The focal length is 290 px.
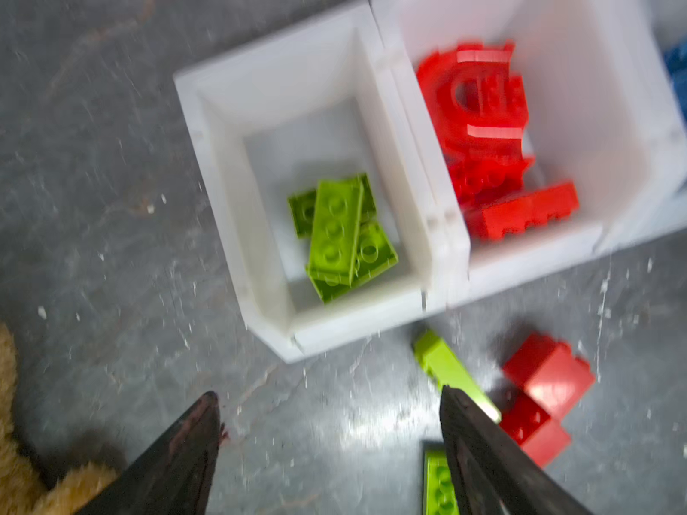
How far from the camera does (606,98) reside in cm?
16.1

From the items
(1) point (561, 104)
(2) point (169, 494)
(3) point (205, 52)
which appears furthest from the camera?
(3) point (205, 52)

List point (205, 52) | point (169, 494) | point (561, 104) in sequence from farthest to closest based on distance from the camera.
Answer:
point (205, 52), point (561, 104), point (169, 494)

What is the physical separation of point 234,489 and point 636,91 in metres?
0.371

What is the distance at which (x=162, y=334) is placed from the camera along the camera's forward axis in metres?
0.242

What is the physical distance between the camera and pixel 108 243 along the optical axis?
0.786ft

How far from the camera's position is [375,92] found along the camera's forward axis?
16.2cm

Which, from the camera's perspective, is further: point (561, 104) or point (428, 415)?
point (428, 415)

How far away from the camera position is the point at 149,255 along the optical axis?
0.239m

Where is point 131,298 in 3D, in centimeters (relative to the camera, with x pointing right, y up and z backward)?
(-18.2, -3.2, -24.1)

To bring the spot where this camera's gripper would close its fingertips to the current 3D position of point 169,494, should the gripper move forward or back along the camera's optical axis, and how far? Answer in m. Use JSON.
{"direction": "back", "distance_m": 0.026}

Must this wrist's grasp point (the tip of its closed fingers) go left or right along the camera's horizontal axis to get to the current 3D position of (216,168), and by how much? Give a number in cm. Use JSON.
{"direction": "left", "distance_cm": 6.9}

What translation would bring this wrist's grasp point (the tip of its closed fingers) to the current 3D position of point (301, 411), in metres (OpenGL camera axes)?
(-0.032, -0.072, -0.146)

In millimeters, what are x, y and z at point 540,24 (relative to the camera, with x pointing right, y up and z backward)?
(123, 137, -181)

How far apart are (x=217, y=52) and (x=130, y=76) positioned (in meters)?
0.077

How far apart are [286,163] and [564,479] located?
32.7 cm

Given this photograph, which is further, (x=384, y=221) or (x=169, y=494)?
(x=384, y=221)

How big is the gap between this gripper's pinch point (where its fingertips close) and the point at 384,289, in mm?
114

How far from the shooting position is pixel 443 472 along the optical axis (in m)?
0.225

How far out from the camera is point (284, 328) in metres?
0.194

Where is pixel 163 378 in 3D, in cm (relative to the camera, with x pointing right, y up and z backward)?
(-15.3, -9.6, -24.3)

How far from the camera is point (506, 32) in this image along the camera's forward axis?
0.205 m

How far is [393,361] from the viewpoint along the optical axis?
0.790 feet

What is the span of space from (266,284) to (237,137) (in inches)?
4.44

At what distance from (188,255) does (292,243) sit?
0.090 meters

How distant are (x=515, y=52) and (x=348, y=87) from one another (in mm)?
120
